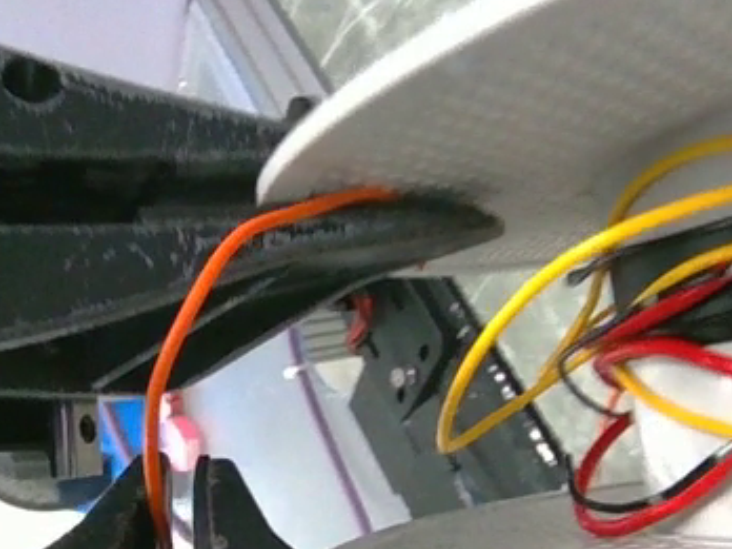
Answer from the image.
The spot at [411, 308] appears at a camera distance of 46.7 centimeters.
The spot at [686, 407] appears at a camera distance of 15.3 centimeters.
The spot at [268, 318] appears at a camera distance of 17.7 centimeters.
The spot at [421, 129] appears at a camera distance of 12.4 centimeters.
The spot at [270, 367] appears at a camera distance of 64.7 centimeters.
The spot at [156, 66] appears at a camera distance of 74.6 centimeters.
